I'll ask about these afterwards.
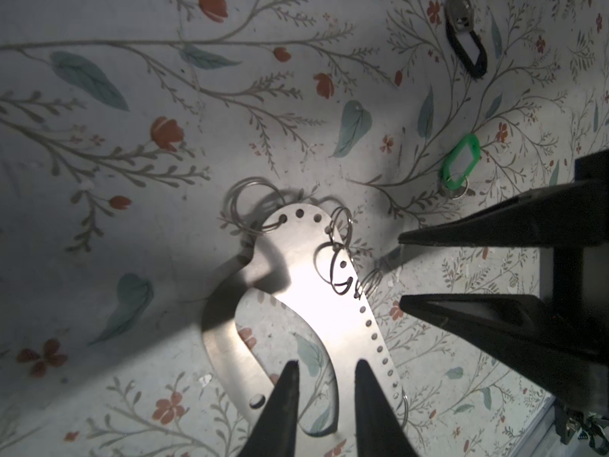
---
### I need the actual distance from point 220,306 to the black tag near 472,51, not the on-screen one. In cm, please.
22.5 cm

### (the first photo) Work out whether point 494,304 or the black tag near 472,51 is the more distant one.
The black tag near 472,51

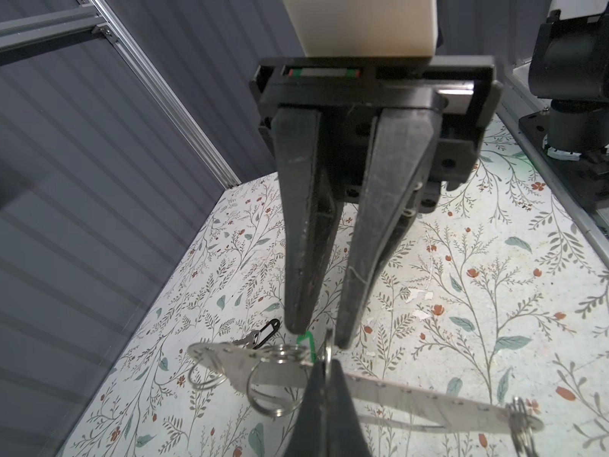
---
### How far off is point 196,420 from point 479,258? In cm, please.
38.8 cm

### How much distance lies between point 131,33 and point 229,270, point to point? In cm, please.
58.9 cm

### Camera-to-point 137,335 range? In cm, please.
51.9 cm

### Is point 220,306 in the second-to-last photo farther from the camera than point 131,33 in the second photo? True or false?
False

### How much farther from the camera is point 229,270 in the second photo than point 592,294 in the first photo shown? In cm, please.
42.2 cm

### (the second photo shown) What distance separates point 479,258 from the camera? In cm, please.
28.0 cm

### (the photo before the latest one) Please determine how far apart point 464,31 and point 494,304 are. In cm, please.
16.7 cm

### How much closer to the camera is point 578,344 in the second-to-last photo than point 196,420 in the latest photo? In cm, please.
24.0 cm

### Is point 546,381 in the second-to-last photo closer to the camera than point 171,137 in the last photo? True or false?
True

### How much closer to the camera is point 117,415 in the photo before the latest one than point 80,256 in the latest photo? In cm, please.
40.7 cm

